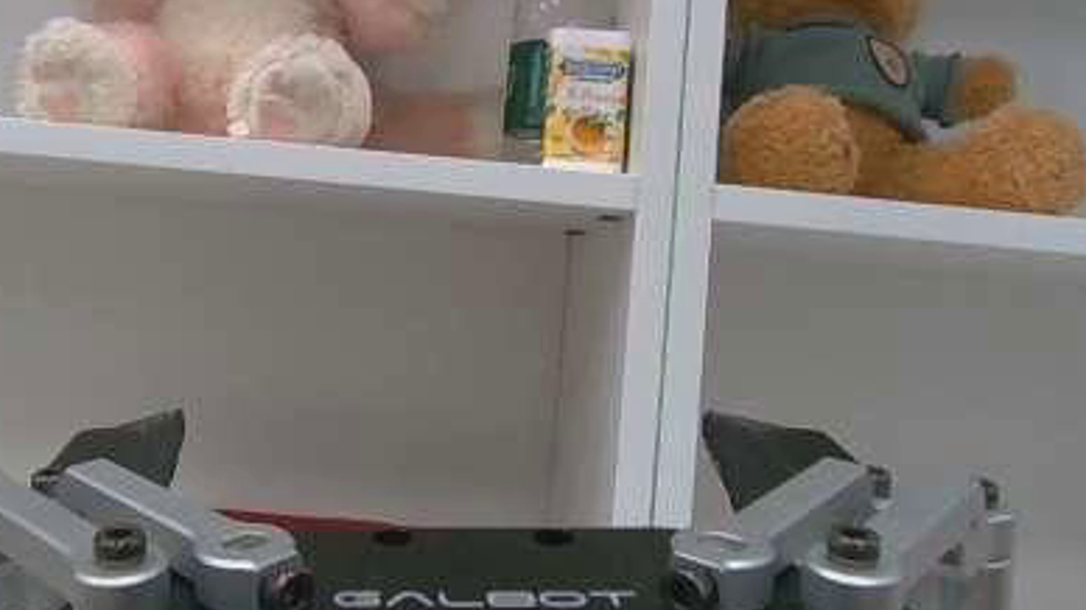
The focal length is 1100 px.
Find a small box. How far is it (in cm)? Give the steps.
Pixel: (589, 60)
Endpoints: (546, 96), (627, 101)
Apparent span = √((627 - 546)² + (101 - 96)²) = 81 px
Actual span ≈ 4.2 cm
Depth = focal length × actual span / apparent span = 1100 × 4.2 / 81 = 57.0 cm
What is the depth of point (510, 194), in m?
0.535
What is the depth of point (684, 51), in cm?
54.4
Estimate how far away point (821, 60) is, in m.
0.660
